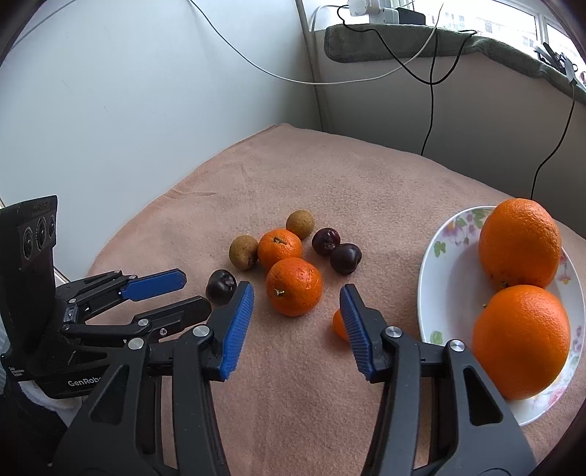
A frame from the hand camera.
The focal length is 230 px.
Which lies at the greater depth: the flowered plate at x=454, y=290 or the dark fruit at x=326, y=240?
My answer is the dark fruit.

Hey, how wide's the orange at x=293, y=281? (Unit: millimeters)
Looks like 37 millimeters.

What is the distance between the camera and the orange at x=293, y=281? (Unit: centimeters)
It's about 14 centimeters away.

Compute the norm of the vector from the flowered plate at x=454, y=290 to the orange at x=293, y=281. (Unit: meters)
My estimate is 0.12 meters.

